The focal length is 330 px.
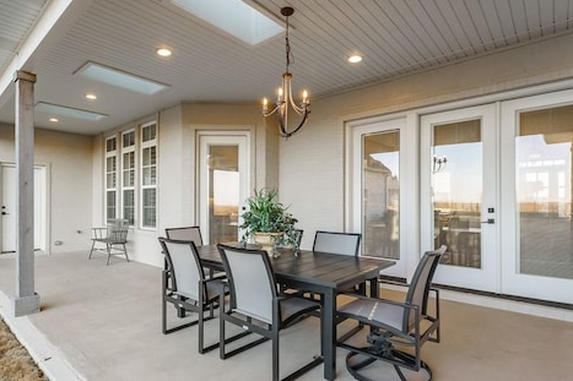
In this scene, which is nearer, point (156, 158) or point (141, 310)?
point (141, 310)

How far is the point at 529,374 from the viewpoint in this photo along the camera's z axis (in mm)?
2289

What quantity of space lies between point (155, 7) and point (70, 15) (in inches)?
27.0

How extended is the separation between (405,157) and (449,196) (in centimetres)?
72

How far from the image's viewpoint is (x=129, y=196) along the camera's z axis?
652cm

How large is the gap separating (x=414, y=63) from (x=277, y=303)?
134 inches

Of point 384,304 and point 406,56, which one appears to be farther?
point 406,56

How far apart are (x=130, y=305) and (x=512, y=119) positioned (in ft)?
15.2

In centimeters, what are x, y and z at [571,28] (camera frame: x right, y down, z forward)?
(264, -151, 349)

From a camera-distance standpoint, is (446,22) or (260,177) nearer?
(446,22)

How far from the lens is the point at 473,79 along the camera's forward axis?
4010 millimetres

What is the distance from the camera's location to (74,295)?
3630 millimetres

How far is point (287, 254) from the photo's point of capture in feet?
10.4

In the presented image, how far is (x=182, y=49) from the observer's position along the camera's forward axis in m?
3.52

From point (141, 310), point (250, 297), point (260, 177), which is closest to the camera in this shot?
point (250, 297)

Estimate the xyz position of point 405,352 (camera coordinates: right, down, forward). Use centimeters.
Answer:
(88, 122, 250)

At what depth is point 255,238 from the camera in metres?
2.96

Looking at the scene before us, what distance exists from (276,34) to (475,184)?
2.84m

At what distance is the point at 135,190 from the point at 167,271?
389 cm

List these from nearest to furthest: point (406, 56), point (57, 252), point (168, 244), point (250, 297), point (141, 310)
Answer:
1. point (250, 297)
2. point (168, 244)
3. point (141, 310)
4. point (406, 56)
5. point (57, 252)

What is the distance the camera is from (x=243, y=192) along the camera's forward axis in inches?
210

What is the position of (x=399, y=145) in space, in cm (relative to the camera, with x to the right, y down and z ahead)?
(147, -59, 462)

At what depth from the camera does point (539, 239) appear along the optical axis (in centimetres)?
374
